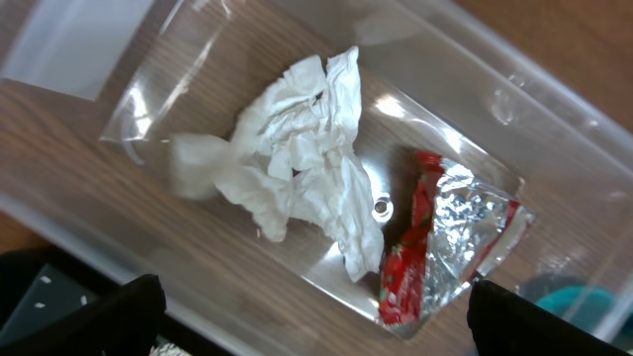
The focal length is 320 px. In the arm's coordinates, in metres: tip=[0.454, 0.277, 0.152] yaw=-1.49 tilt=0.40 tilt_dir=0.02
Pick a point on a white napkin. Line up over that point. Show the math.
White napkin: at (295, 133)
Spot straight below the gripper: (311, 217)
Offset right in the image ≈ -0.011 m
Offset up in the image ≈ 0.057 m
Image right, in the arm's axes = (cos(yaw), sin(yaw)) = (cos(-1.49), sin(-1.49)) = (0.081, -0.997)
Image up, in the arm's axes = (-sin(yaw), cos(yaw)) = (0.997, 0.081)
Move = offset right × image right + offset up × image up = -0.011 × (0.081, -0.997) + 0.057 × (0.997, 0.081) = (0.056, 0.016) m
Goal = tip + move = (0.454, 0.277) + (0.056, 0.016) = (0.510, 0.293) m
Length of the move = √(0.056² + 0.016²) = 0.058 m
Lined up to begin with (within 0.02 m)? 0.058 ≥ 0.02, so no
